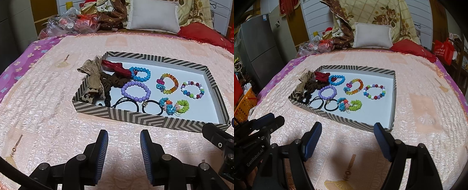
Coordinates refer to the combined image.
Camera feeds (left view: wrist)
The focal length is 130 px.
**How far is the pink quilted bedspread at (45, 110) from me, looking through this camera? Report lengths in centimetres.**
27.9 cm.

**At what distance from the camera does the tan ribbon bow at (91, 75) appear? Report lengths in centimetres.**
28.5 cm.

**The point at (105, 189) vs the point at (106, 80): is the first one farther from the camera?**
No.

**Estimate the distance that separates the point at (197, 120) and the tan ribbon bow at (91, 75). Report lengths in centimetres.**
25.7 cm.

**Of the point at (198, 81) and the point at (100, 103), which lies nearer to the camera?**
The point at (100, 103).

